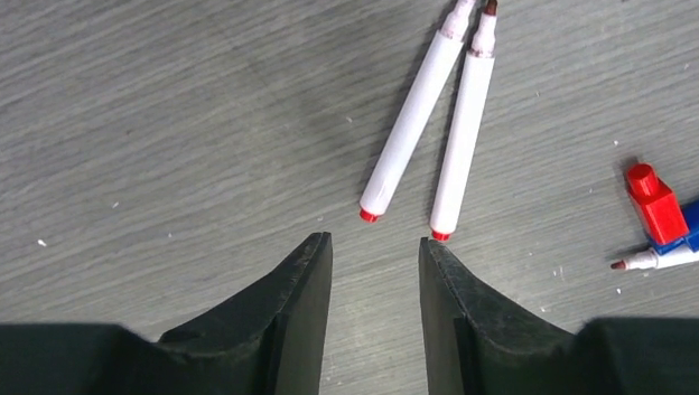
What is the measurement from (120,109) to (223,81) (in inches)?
1.41

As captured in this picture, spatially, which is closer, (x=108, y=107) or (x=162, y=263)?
(x=108, y=107)

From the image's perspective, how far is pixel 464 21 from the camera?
0.139 metres

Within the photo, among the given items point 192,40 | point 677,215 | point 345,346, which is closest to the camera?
point 192,40

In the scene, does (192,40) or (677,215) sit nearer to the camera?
(192,40)

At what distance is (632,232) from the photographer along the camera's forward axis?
19.0 centimetres

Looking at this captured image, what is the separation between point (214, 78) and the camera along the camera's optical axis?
6.12 inches

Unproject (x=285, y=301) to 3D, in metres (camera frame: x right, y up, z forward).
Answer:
(-0.012, -0.019, 0.091)

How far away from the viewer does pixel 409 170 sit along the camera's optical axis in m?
0.174

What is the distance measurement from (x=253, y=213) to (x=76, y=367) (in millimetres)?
151

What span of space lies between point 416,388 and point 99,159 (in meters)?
0.179

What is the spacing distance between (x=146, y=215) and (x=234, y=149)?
45mm

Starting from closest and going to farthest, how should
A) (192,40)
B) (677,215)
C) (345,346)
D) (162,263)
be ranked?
(192,40) → (677,215) → (162,263) → (345,346)

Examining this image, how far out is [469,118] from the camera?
0.154 meters

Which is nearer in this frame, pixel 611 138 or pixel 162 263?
pixel 611 138

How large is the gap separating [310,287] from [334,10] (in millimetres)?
85

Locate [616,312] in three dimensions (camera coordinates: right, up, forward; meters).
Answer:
(0.124, -0.054, 0.217)

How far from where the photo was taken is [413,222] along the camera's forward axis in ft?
0.613

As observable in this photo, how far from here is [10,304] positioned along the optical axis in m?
0.210

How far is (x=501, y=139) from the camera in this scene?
167mm

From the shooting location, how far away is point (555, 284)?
206 mm

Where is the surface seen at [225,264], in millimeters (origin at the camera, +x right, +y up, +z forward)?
(-49, -27, 198)

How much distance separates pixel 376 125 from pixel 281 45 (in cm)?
4.0
